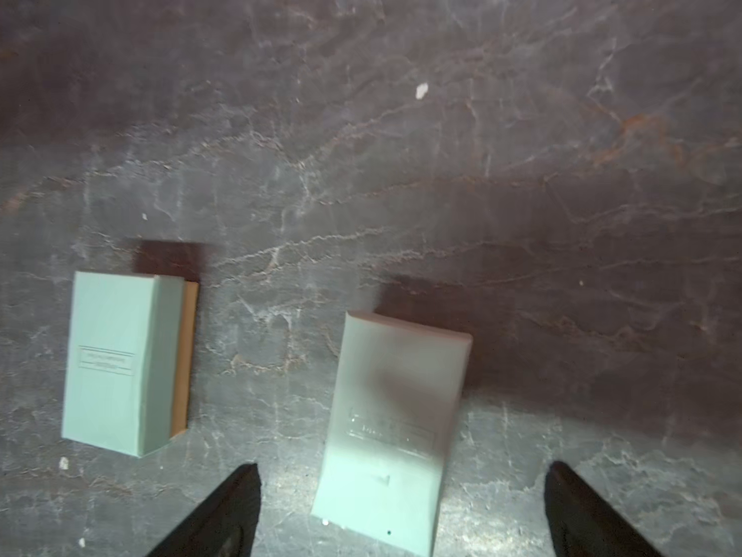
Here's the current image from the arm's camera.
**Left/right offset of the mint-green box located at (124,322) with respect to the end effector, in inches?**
left: 5.1

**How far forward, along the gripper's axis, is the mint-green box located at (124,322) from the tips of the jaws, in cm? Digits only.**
7.4

